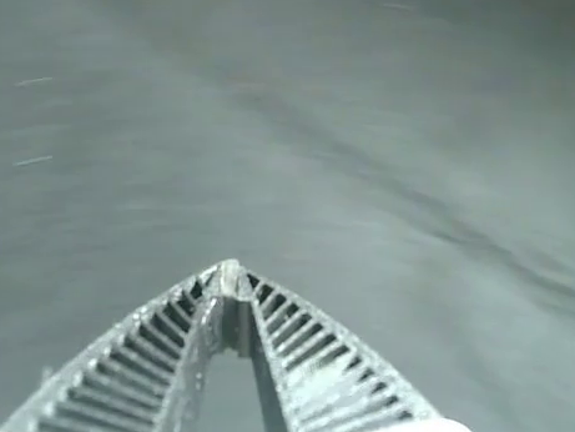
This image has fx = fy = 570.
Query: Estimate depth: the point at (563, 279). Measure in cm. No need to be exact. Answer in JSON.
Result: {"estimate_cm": 20}
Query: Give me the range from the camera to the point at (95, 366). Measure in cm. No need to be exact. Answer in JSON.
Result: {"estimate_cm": 9}
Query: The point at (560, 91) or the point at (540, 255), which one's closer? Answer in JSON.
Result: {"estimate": "point at (540, 255)"}
